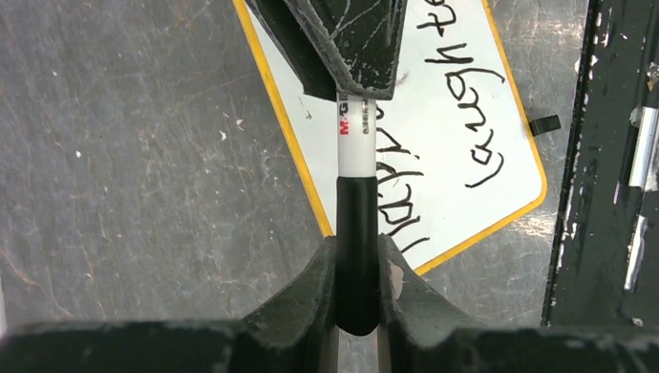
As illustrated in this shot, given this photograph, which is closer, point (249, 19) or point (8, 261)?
point (249, 19)

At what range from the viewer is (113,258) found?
0.543 meters

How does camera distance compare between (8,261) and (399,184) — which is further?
(8,261)

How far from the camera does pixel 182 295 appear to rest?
51.9cm

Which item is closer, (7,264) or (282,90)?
(282,90)

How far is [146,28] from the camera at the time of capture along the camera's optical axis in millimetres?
472

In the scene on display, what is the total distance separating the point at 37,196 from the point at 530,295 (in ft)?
1.993

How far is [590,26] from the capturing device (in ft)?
1.111

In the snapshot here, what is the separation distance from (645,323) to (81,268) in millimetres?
650

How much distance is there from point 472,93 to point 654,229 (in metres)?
0.210

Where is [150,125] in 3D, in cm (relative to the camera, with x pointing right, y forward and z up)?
(-20.4, 49.1, 6.9)

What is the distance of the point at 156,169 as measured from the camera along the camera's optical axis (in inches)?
19.66

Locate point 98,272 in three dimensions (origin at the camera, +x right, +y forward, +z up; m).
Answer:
(-0.296, 0.554, -0.110)

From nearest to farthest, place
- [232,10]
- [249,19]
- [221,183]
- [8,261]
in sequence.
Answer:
1. [249,19]
2. [232,10]
3. [221,183]
4. [8,261]

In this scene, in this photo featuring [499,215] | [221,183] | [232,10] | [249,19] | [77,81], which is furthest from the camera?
[77,81]

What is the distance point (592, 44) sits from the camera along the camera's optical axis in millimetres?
340

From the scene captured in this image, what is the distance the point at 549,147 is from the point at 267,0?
344 millimetres

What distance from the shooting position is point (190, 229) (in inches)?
19.66

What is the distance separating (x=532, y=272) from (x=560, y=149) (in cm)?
12.1

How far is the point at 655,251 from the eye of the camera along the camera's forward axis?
347mm

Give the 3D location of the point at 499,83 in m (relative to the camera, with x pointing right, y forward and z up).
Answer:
(0.143, 0.338, 0.087)

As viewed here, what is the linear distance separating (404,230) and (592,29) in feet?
0.810

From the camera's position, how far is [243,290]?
0.492 m
